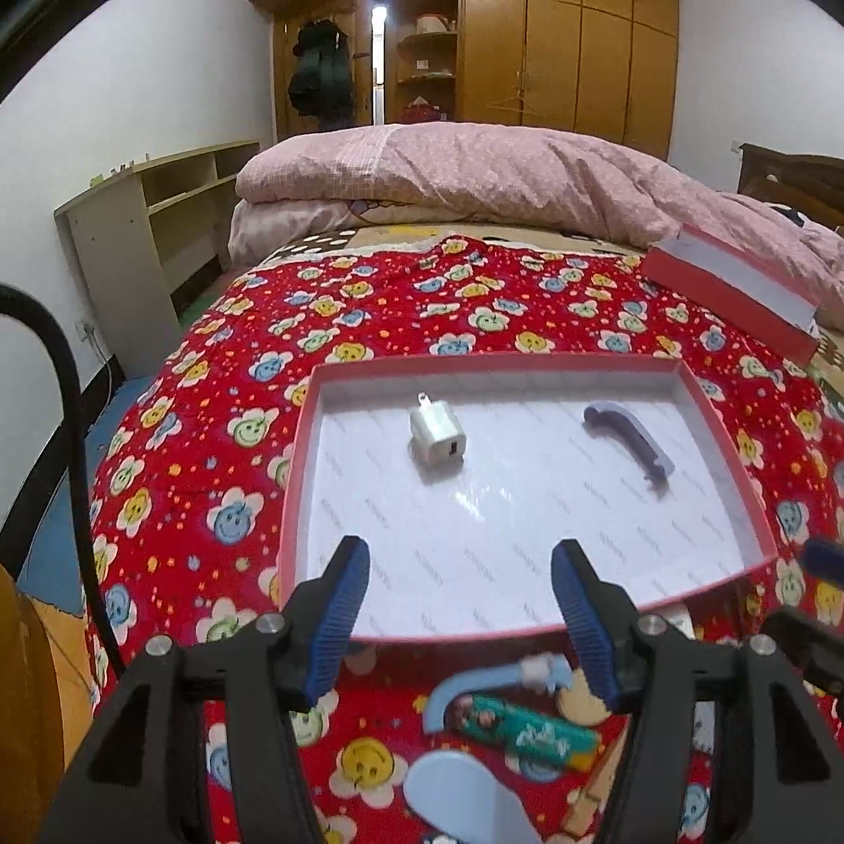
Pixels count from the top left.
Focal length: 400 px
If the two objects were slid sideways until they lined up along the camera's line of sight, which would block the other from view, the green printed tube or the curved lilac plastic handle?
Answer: the green printed tube
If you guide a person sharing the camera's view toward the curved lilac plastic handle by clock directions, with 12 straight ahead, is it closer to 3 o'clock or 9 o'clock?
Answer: 3 o'clock
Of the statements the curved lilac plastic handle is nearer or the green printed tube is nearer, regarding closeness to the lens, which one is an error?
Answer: the curved lilac plastic handle is nearer
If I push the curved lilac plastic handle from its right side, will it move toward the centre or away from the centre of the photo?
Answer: toward the centre
